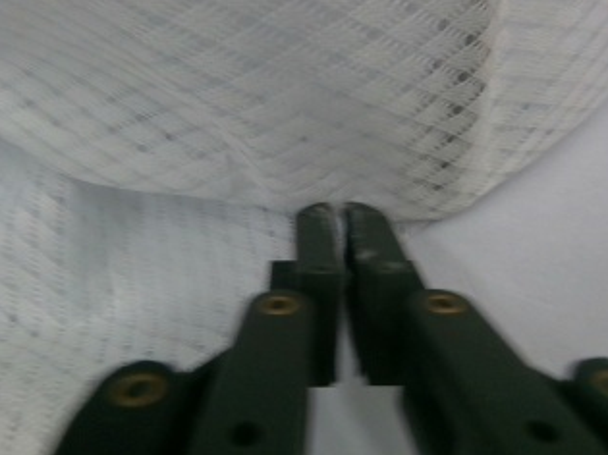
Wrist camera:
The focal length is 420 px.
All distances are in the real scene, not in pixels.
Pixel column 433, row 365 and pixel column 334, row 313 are 1 in apart.
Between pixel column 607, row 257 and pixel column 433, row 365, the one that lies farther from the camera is pixel column 607, row 257.
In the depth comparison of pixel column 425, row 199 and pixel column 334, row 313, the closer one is pixel column 334, row 313.
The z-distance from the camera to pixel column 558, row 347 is 4 in.
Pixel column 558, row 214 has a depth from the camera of 5 in.
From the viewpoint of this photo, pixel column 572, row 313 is 4 in away.
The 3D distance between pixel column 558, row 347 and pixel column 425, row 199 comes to 2 in.
